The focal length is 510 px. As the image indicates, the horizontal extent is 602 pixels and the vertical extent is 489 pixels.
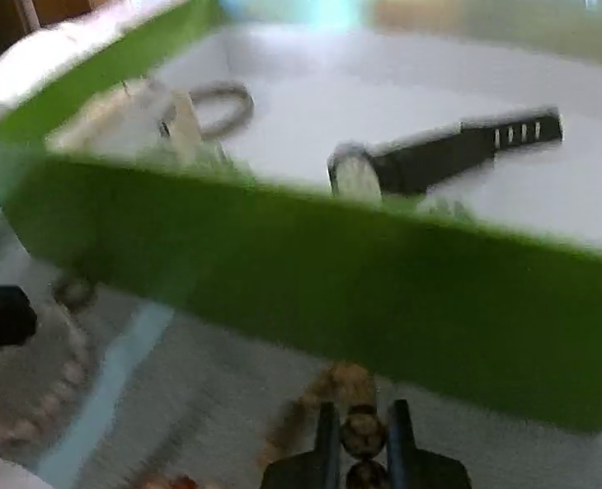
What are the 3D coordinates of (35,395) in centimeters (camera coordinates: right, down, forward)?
(-10.8, 5.7, 17.6)

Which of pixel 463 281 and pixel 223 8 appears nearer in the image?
pixel 463 281

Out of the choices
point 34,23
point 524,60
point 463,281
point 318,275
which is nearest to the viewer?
point 463,281

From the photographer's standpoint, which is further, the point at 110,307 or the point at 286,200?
the point at 110,307

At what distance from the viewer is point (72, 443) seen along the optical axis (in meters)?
0.159

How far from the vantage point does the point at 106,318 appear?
200 millimetres

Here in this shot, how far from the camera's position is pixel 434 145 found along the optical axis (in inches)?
8.01

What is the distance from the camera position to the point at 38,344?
19.6 cm

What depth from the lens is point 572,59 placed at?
0.237 meters

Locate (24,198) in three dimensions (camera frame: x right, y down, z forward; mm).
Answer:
(-120, -22, 197)

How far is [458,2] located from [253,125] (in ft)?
0.447

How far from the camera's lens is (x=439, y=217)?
0.105 metres

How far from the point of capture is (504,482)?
0.126 m

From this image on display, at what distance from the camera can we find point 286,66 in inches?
13.12

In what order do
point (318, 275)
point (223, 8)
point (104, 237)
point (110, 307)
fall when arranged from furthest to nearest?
point (223, 8) > point (110, 307) > point (104, 237) > point (318, 275)

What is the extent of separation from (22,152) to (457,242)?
15.9cm

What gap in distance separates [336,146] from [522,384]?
166 mm

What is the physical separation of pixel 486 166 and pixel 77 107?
0.216 meters

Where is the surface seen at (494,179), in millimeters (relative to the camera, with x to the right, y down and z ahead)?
(89, -31, 223)

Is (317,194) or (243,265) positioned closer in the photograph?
(317,194)

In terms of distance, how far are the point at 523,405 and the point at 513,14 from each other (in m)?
0.210

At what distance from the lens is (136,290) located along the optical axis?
0.201m

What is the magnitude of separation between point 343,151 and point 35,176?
0.124 meters
